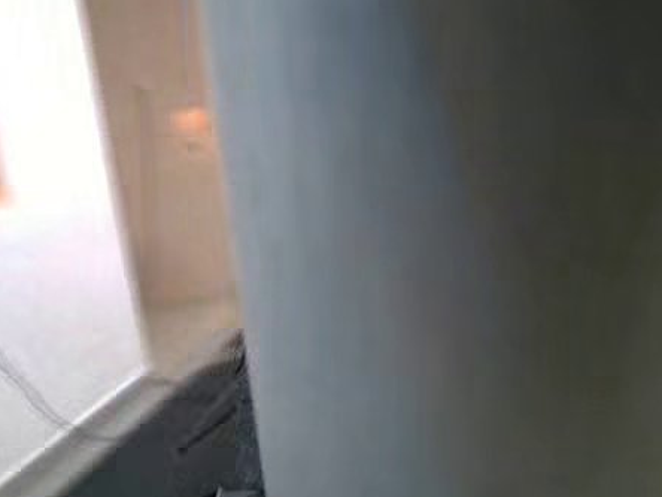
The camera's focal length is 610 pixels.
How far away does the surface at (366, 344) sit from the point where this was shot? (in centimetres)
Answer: 5.1 centimetres
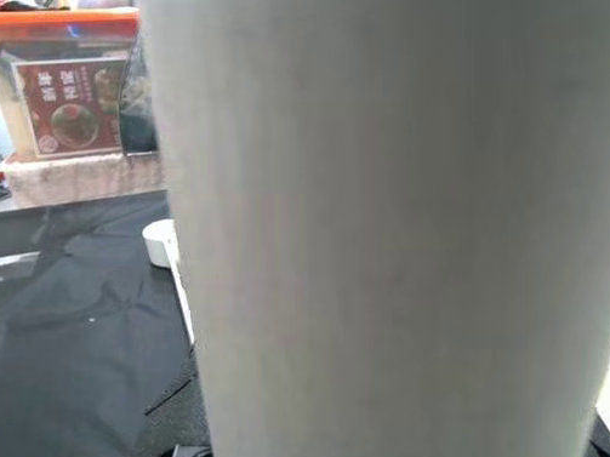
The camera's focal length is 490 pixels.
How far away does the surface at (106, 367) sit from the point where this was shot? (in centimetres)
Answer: 39.2 centimetres
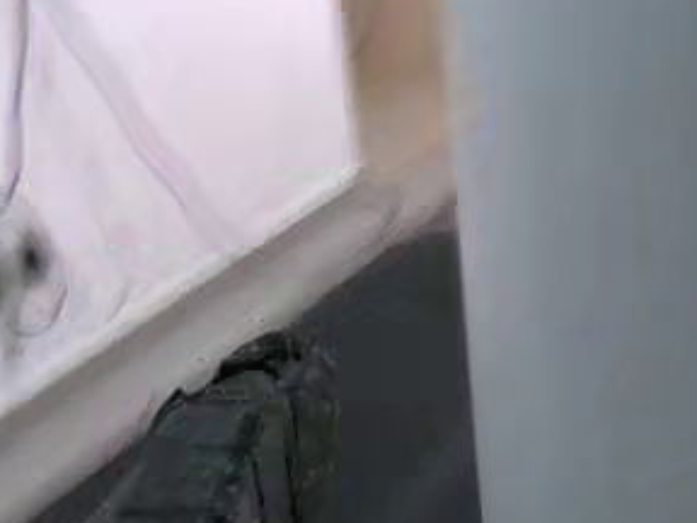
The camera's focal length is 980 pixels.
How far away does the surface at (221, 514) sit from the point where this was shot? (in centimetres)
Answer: 7.3 centimetres
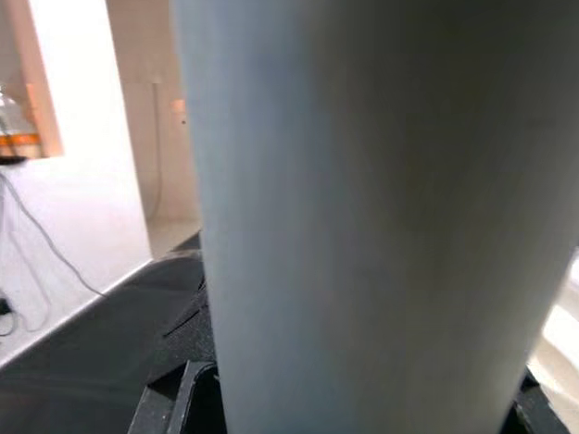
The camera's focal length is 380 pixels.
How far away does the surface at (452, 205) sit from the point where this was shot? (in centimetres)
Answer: 4.7 centimetres
